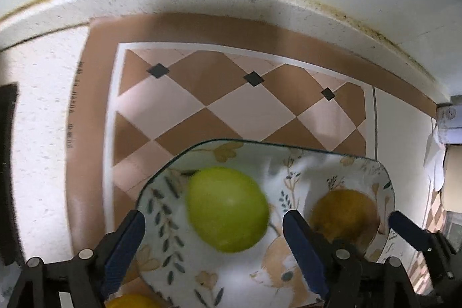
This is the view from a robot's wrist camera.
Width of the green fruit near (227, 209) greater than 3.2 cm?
yes
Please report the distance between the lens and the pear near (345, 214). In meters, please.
~0.123 m
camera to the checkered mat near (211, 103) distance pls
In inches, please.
~6.5 in
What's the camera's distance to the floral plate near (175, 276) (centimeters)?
~15.0 cm
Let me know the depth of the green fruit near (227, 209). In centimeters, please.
~11.7 cm
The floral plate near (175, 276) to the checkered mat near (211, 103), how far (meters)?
~0.150 m
